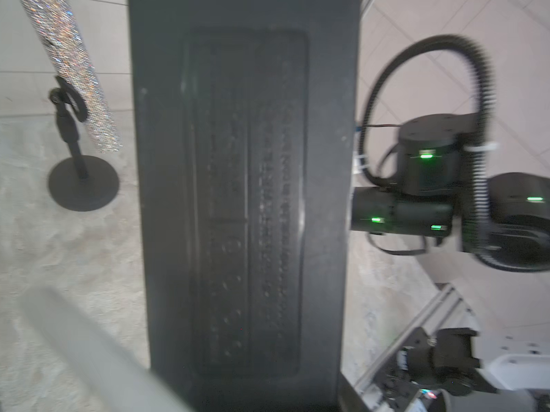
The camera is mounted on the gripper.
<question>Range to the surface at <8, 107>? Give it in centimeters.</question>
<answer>~39.0cm</answer>
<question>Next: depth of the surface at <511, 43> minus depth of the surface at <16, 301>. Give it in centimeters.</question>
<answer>~28.2cm</answer>
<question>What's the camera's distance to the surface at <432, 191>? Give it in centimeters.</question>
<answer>~26.7cm</answer>
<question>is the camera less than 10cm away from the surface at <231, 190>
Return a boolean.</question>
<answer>true</answer>
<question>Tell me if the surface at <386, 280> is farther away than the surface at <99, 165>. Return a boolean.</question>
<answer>true</answer>
